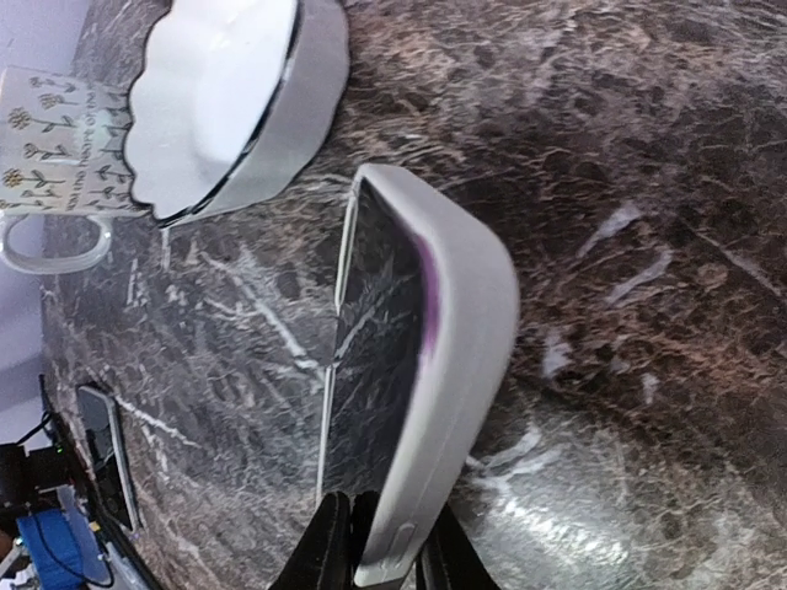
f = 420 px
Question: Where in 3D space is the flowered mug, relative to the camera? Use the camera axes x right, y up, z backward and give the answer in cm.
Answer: (-17.1, 9.2, -17.0)

